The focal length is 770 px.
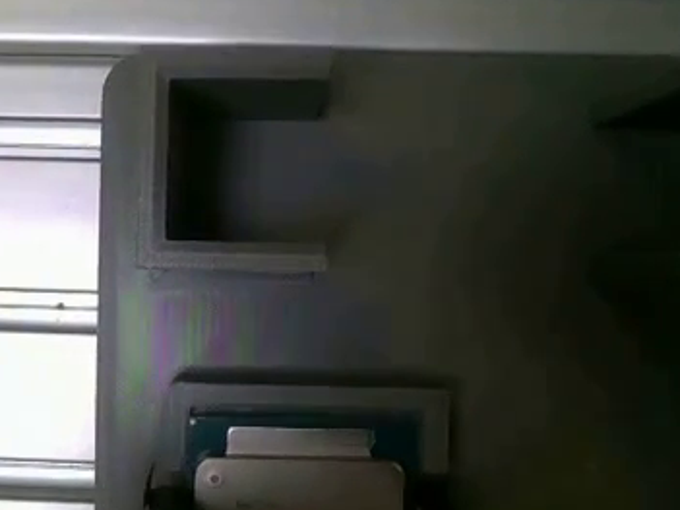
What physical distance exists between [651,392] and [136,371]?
113mm

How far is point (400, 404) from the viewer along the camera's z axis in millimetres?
160

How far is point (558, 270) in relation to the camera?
0.574 feet

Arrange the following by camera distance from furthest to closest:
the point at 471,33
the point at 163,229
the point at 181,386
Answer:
the point at 471,33 → the point at 181,386 → the point at 163,229

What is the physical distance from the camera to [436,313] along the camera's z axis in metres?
0.172

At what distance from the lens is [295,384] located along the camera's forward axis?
0.167 meters

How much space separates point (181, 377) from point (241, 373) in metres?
0.013

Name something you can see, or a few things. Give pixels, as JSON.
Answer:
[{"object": "grey plastic fixture", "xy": [256, 272]}]

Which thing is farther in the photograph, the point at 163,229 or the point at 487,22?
the point at 487,22

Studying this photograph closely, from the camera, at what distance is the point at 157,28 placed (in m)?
0.173

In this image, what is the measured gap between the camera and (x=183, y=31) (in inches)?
6.81

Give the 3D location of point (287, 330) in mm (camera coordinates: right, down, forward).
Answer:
(-12, 17, 168)

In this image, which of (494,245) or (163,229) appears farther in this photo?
(494,245)

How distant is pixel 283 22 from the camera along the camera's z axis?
17.5cm

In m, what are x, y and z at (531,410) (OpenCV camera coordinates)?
(0.042, 0.034, 0.174)

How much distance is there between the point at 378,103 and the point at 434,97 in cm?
1.2

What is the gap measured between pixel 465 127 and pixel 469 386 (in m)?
0.057

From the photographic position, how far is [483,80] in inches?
6.90
